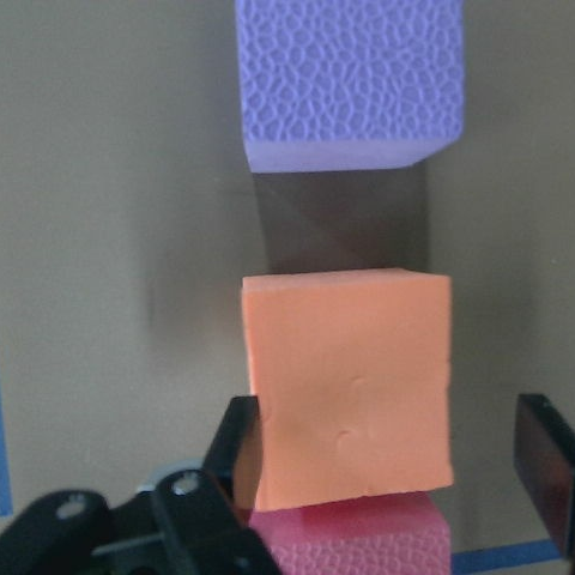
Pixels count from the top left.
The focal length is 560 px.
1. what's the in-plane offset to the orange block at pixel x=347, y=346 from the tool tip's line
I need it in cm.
left 1.2 cm, then up 2.2 cm
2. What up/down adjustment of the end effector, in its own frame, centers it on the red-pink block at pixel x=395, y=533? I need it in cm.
down 3.5 cm
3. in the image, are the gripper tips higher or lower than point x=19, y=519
higher
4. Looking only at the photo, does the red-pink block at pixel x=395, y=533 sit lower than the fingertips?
yes
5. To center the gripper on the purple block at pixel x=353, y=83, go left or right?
left
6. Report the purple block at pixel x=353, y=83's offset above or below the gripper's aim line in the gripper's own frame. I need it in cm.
up 9.2 cm
